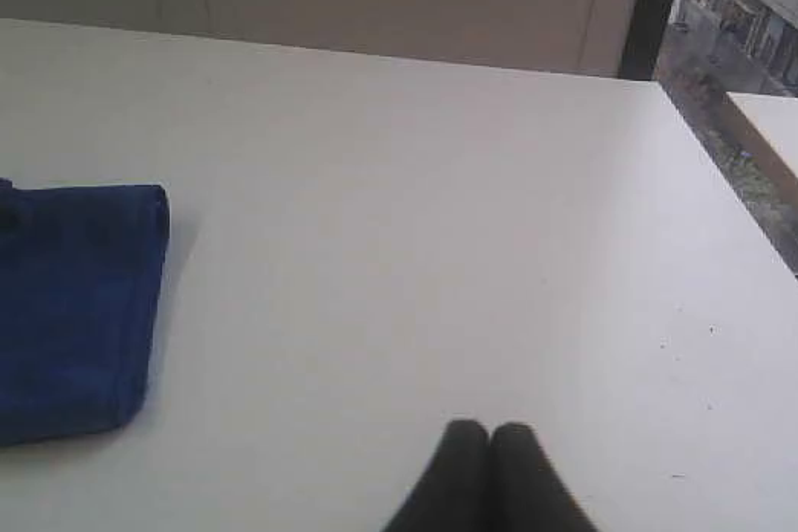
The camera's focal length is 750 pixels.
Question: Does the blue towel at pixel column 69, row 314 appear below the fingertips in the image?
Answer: No.

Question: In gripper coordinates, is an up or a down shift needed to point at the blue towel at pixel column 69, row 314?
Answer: Move the gripper down.

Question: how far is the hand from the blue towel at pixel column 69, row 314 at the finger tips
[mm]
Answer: That's about 287 millimeters.

